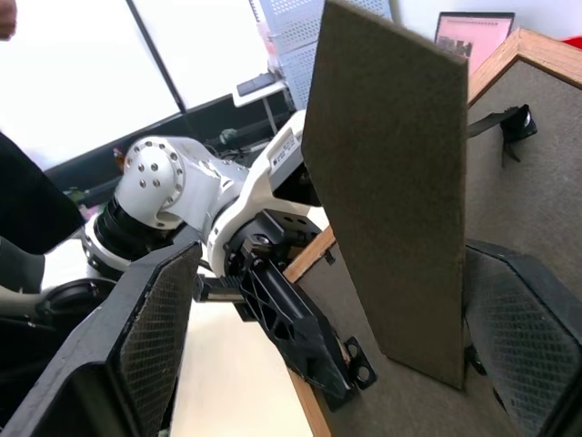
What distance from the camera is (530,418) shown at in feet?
0.217

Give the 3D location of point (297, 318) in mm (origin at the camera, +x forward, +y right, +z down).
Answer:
(157, 5, 44)

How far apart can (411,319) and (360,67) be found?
0.250ft

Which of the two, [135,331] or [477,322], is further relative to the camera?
[477,322]

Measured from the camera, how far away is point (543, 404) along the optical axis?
0.209ft

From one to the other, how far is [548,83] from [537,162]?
0.030 metres

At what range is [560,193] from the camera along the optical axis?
0.112 metres

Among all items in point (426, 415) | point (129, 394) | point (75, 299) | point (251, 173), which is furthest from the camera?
point (75, 299)

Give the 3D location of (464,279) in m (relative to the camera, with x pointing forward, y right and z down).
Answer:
(0.099, 0.049, 0.017)

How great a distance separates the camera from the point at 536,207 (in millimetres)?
116

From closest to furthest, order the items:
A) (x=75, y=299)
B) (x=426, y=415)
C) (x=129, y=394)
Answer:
(x=129, y=394) → (x=426, y=415) → (x=75, y=299)

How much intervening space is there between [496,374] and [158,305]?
0.074 metres

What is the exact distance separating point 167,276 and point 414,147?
59 mm

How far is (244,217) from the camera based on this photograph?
0.670ft

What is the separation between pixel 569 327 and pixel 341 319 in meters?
0.104

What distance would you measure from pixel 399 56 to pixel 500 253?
0.047m

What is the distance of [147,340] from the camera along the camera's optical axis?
2.63 inches

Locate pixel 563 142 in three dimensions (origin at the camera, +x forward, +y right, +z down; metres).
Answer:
(0.117, 0.091, -0.025)

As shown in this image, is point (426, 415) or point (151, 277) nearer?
point (151, 277)

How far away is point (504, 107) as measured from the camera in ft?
0.437

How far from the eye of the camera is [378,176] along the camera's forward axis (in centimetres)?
8.5

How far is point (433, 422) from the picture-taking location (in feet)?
0.401

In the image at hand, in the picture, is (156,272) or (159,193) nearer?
(156,272)
